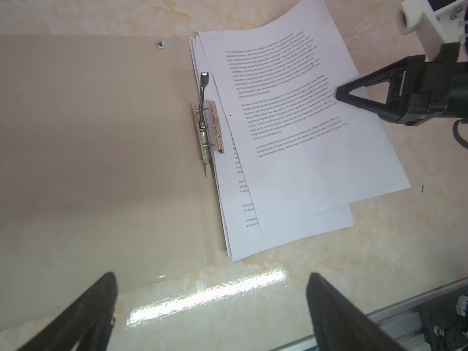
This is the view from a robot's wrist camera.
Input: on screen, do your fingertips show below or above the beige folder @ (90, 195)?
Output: below
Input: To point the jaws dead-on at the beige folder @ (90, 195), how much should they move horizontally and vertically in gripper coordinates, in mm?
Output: 141 mm to the left, 50 mm down
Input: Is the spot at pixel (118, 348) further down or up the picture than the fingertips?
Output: down
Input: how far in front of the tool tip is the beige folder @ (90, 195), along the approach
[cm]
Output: 14.5 cm
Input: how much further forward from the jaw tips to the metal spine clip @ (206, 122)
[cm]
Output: 21.6 cm
